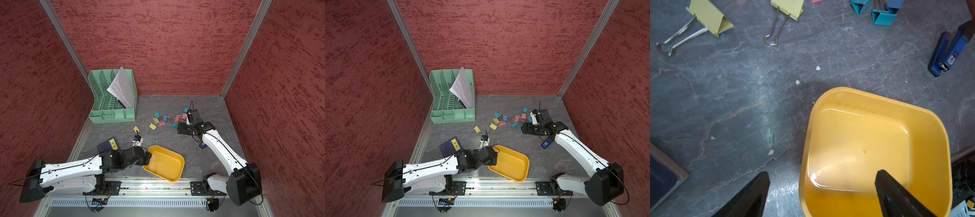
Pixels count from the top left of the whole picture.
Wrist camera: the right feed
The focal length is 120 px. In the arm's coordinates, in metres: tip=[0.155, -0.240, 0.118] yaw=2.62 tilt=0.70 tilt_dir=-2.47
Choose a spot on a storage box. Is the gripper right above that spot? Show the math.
Storage box: pixel (928, 120)
Spot straight below the gripper: (802, 151)
Gap right in the picture ≈ 0.215 m
Gap up in the picture ≈ 0.050 m
Picture right, in the arm's axes = (cos(yaw), sin(yaw)) = (cos(2.62), sin(2.62)) = (-0.867, 0.498)
Picture up, in the arm's axes = (-sin(yaw), cos(yaw)) = (-0.498, -0.867)
Move = gap right * picture right + gap up * picture up = 0.215 * (-0.867, 0.498) + 0.050 * (-0.498, -0.867) = (-0.211, 0.064) m
Target = tip + move = (0.155, -0.240) + (-0.211, 0.064) = (-0.056, -0.176) m
Distance to move = sqrt((-0.211)^2 + 0.064^2) = 0.220 m
Lined up (within 0.02 m)? 0.220 >= 0.02, so no
